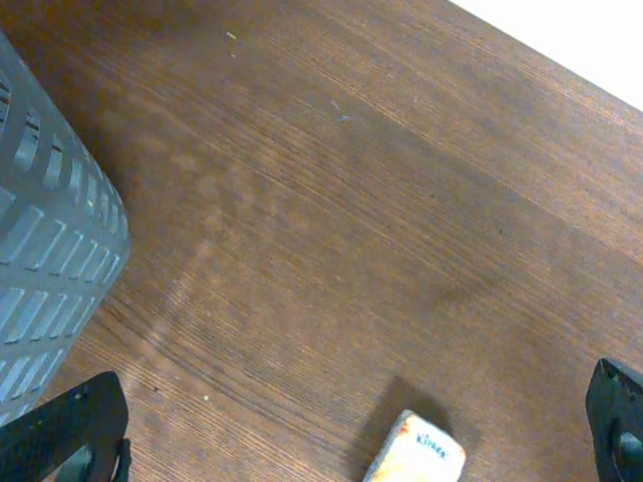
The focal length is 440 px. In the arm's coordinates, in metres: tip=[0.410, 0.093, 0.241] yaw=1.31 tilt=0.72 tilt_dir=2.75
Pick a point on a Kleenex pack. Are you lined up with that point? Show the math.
Kleenex pack: pixel (415, 449)
Going straight down, the gripper lands at: (307, 365)
Offset right in the image ≈ 0.078 m
Offset up in the image ≈ -0.056 m
Image right, in the arm's axes = (cos(yaw), sin(yaw)) = (cos(1.31), sin(1.31)) = (0.258, 0.966)
Image up, in the arm's axes = (-sin(yaw), cos(yaw)) = (-0.966, 0.258)
Move = offset right × image right + offset up × image up = 0.078 × (0.258, 0.966) + (-0.056) × (-0.966, 0.258) = (0.074, 0.061) m
Goal = tip + move = (0.410, 0.093) + (0.074, 0.061) = (0.484, 0.154) m
Distance to move = √(0.074² + 0.061²) = 0.096 m
Lined up (within 0.02 m)? 0.096 ≥ 0.02, so no
